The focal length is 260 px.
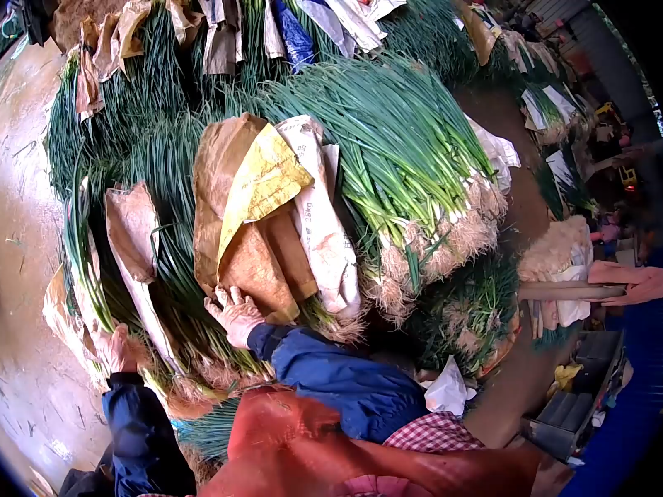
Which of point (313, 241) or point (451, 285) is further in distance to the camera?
point (451, 285)

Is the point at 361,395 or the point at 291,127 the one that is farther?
the point at 291,127

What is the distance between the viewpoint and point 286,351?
34.9cm

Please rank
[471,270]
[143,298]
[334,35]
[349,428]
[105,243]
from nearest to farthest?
[349,428], [143,298], [105,243], [334,35], [471,270]

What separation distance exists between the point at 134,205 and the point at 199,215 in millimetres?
230

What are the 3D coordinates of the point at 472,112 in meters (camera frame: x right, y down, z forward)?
(1.297, -1.209, 1.799)

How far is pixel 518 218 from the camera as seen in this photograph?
176.3cm

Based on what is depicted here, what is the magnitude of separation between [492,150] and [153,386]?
3.798 feet

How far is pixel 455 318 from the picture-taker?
3.743 feet

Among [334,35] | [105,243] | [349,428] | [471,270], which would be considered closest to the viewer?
[349,428]

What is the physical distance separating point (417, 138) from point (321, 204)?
0.322 meters

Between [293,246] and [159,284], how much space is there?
1.115ft

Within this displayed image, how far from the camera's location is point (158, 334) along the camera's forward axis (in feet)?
1.185

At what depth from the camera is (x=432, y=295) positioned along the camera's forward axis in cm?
121.8

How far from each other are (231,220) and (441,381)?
4.108ft

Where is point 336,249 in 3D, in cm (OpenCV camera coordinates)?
(1.2, 0.2, 57.5)

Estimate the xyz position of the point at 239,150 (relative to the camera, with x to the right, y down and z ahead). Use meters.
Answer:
(-0.228, -0.241, 0.565)

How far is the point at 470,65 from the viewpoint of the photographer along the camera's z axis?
4.851ft

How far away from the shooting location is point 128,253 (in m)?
0.429

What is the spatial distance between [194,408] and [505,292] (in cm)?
163.8

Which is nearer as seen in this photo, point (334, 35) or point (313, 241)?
point (313, 241)

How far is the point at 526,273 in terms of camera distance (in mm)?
1626

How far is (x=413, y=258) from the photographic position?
2.047 feet
